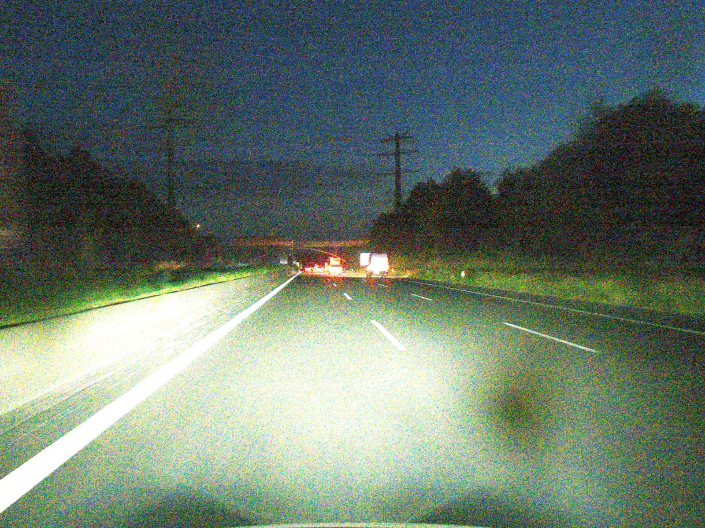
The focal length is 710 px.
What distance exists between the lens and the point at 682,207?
35.1 m

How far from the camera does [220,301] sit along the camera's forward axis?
79.5ft

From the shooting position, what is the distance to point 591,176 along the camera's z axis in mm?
52914

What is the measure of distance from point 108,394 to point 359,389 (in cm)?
307

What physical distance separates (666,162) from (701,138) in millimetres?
1869

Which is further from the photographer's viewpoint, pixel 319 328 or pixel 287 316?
pixel 287 316

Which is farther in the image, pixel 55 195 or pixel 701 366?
pixel 55 195

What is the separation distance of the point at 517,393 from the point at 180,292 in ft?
37.0

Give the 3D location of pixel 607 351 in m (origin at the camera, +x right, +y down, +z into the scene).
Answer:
(4.60, 1.51, 12.99)

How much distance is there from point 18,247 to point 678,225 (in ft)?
105

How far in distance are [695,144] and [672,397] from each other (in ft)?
96.6

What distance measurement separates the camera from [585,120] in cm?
5296

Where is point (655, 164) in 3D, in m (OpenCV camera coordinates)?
(14.48, -4.52, 34.41)

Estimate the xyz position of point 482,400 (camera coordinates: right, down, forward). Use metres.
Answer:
(1.49, 1.50, 8.25)

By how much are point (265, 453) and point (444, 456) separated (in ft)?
4.83

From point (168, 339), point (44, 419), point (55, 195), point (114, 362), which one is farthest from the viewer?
point (55, 195)

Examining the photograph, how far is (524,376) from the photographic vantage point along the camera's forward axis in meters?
10.1

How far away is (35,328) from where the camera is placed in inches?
326

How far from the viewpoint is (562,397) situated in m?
8.57

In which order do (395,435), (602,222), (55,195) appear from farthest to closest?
(55,195) → (602,222) → (395,435)

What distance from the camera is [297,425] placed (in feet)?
22.6

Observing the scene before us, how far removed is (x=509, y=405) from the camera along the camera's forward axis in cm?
803

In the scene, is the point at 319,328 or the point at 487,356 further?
the point at 319,328
